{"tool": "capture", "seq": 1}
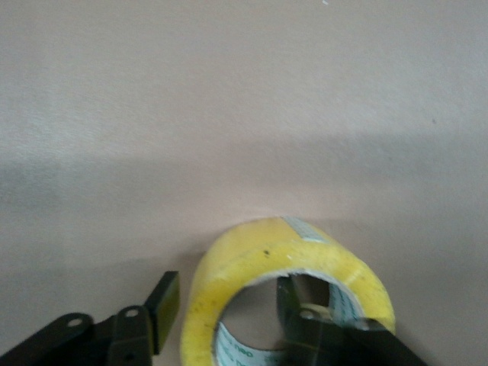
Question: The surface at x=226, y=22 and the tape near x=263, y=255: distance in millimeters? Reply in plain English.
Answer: Roughly 130 millimeters in a straight line.

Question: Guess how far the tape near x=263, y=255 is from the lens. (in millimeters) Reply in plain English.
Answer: The camera is 136 millimeters from the tape near x=263, y=255.

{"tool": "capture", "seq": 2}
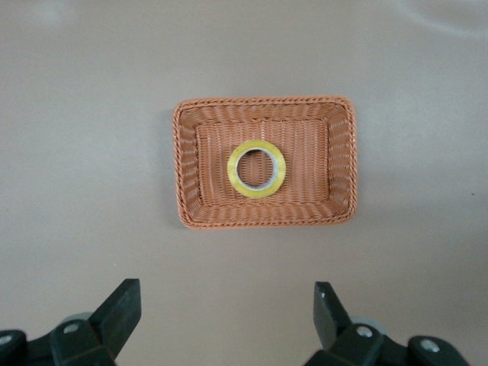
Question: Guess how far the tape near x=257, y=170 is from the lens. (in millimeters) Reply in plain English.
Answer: The depth is 624 millimeters.

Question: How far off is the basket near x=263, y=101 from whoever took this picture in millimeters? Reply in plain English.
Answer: It's 548 millimeters away.

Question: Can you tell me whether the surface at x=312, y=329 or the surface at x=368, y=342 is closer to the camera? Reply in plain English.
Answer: Going with the surface at x=368, y=342.

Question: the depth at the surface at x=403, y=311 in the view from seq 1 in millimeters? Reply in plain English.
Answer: The surface at x=403, y=311 in the view from seq 1 sits about 200 millimeters away.

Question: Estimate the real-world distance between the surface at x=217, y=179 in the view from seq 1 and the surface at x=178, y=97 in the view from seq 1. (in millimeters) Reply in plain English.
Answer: They're about 53 millimeters apart.

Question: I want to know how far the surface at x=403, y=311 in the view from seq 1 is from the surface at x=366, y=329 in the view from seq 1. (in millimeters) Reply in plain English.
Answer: My estimate is 121 millimeters.

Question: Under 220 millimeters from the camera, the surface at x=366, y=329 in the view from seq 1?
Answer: yes

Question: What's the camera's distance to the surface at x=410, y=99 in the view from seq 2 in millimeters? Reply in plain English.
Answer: Maybe 623 millimeters.

